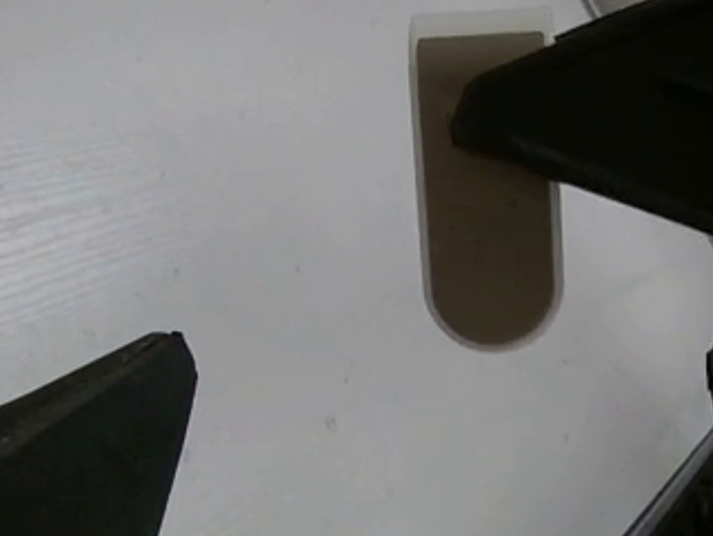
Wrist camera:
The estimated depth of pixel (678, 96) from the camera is 0.146 m.
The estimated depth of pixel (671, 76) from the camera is 0.146 m.
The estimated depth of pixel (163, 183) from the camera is 0.437 m.
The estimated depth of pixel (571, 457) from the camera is 0.541 m.
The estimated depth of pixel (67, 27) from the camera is 0.438 m.
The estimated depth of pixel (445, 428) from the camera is 0.487 m.
